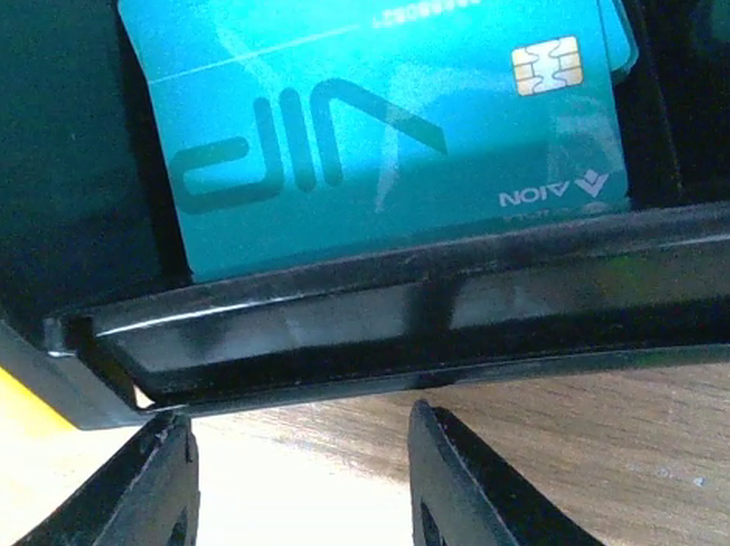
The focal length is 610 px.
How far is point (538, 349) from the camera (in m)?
0.082
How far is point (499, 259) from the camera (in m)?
0.071
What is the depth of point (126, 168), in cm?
11.9
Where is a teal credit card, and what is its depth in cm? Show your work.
Position in the image: (403, 93)
Edge pixels: (156, 123), (604, 44)
Apparent size = √((604 - 156)² + (123 - 44)²) = 455 px
True size ≈ 8.5 cm
Distance = focal length · true size / apparent size = 610 · 8.5 / 455 = 11.4 cm
